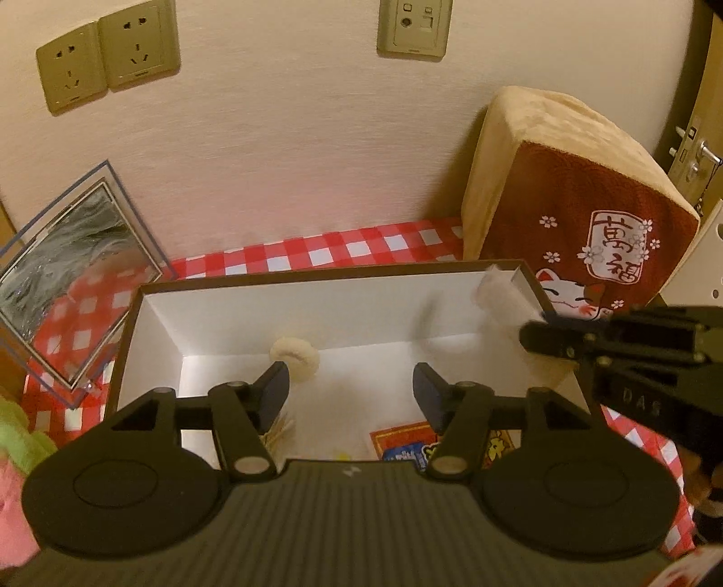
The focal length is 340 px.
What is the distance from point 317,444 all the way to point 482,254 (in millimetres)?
236

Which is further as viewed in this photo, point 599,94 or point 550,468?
point 599,94

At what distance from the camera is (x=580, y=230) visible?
0.827 ft

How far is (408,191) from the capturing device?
46.0cm

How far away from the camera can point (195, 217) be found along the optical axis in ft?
1.298

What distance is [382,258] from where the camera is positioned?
0.436 meters

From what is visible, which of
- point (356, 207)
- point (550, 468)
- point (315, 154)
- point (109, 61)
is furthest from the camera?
point (356, 207)

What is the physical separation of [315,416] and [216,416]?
23.1 cm

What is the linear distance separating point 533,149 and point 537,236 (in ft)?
0.281

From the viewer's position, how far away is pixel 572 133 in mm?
231

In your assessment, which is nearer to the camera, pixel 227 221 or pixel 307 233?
pixel 227 221

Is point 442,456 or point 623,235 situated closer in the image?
point 442,456

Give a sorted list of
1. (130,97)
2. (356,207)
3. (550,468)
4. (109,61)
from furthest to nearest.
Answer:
(356,207), (130,97), (109,61), (550,468)

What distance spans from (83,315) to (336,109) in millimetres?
363

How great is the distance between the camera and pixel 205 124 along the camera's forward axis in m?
0.316

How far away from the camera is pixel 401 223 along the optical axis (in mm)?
489

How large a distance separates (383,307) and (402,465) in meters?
0.241

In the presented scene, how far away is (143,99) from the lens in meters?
0.268

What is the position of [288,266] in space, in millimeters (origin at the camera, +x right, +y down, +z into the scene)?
(-79, -26, 420)

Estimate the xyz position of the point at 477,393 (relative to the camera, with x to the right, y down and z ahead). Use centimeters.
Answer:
(3.8, 3.2, 9.3)

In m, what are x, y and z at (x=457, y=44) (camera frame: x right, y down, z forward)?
(0.127, -0.289, 0.311)

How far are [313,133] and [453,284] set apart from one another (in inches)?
9.20

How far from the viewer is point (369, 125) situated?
0.373 meters
